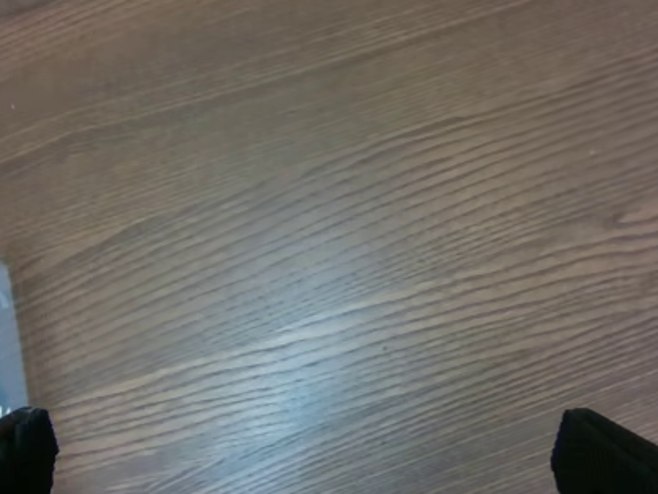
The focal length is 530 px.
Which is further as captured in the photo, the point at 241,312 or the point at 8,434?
the point at 241,312

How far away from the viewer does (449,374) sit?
380 mm

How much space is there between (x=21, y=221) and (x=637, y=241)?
0.487m

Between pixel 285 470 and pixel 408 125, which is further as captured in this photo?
pixel 408 125

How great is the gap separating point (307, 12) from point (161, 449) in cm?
38.8

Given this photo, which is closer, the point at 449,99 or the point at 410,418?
the point at 410,418

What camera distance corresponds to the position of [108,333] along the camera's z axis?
394 millimetres

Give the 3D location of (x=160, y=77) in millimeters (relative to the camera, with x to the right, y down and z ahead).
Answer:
(-152, -152, 462)

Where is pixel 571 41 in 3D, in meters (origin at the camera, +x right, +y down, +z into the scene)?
(0.206, -0.175, 0.460)

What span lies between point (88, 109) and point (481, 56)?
0.347m

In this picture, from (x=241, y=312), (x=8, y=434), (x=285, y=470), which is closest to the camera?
(x=8, y=434)

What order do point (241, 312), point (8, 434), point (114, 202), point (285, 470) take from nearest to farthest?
point (8, 434) < point (285, 470) < point (241, 312) < point (114, 202)

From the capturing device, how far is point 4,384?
35.4 cm

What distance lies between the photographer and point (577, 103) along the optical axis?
1.450 ft

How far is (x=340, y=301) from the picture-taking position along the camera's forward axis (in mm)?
398

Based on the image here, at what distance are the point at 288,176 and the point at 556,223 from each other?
0.691 ft

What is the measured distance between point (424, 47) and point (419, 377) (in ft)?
0.917

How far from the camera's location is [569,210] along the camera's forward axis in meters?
0.414

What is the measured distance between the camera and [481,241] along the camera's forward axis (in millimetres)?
409

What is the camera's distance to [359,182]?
0.426 metres

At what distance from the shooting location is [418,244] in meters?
0.409

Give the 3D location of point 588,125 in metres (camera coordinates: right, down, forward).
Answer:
(0.208, -0.097, 0.435)

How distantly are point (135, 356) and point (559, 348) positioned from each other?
309mm
